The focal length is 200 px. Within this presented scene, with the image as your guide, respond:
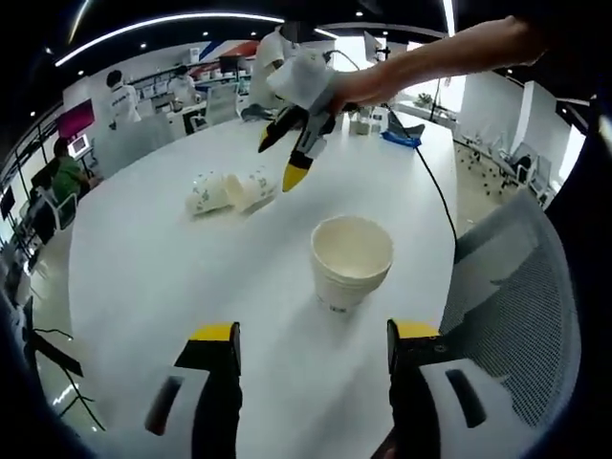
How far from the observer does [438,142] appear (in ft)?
2.958

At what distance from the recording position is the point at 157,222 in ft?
1.137

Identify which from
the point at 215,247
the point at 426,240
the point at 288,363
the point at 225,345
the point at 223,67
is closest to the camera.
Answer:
the point at 225,345

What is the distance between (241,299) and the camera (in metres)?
0.243

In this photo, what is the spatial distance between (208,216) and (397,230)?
360 millimetres

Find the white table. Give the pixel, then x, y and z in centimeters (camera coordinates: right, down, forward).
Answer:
(143, 276), at (-28.0, 7.8, 24.7)

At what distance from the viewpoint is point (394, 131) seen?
728 mm

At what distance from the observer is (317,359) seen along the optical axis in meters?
0.192

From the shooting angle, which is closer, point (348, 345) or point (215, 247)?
point (348, 345)

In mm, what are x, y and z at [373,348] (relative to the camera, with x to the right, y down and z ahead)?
(73, 138, 200)

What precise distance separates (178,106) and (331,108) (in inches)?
151.58

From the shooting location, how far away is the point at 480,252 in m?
0.306

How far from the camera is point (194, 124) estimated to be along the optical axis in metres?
1.937

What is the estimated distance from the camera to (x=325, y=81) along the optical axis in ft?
0.657

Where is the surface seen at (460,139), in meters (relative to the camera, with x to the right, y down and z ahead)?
(3.681, -2.246, 3.614)

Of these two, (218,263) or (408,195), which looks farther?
(408,195)

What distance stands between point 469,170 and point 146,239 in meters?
4.253

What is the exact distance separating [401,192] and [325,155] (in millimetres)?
259
